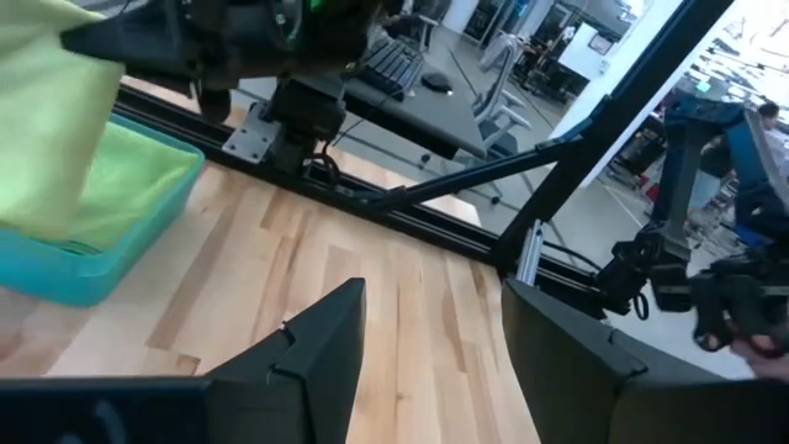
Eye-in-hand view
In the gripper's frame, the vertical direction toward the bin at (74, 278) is down.
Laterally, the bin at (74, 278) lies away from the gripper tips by 9.6 inches to the left.
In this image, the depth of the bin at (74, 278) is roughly 11.2 inches.
